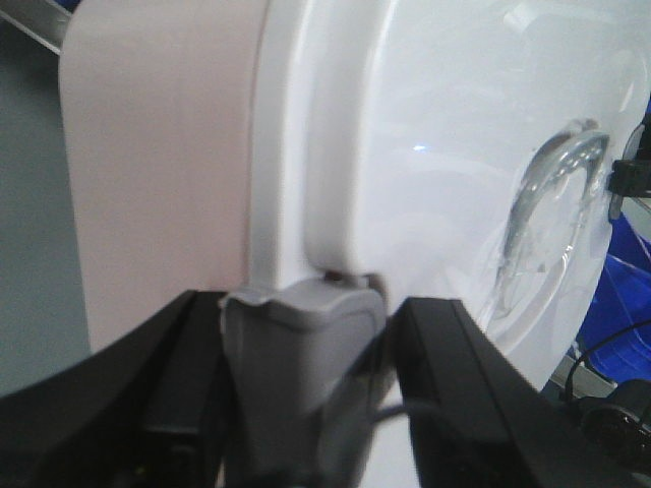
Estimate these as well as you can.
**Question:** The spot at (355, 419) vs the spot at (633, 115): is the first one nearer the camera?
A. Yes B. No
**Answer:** A

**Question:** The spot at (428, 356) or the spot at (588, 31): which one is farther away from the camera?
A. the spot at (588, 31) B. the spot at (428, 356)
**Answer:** A

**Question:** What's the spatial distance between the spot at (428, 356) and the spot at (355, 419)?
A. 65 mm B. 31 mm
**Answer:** B

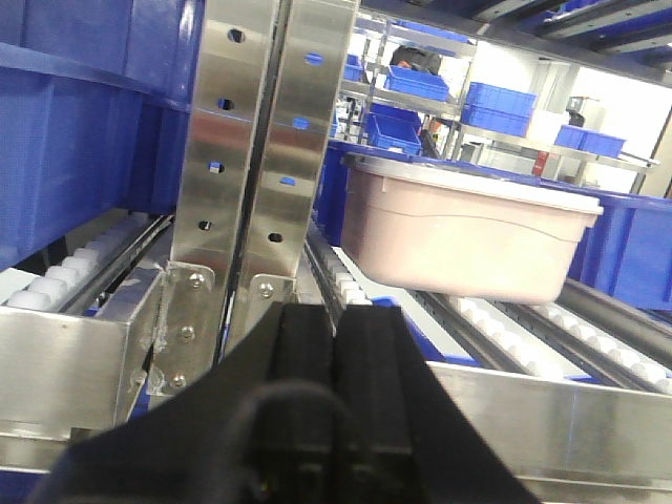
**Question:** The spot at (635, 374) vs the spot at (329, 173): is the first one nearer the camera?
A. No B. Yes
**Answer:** B

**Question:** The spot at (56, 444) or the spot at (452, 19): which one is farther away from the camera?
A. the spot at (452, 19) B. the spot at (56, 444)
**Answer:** A

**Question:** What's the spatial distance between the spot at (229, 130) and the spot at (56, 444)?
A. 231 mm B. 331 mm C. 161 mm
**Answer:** A

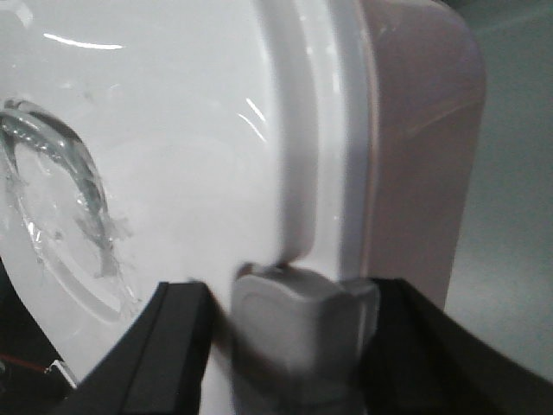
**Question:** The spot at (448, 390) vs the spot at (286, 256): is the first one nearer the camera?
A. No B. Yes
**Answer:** B

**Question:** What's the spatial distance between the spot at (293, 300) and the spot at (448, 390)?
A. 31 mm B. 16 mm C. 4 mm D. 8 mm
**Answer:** A

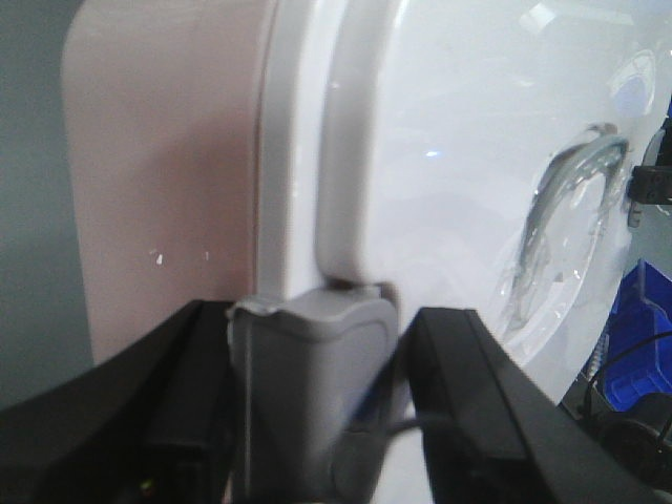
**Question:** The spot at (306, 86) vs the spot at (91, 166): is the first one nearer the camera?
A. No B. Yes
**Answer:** B

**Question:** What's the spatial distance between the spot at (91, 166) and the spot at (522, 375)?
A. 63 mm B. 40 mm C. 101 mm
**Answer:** C

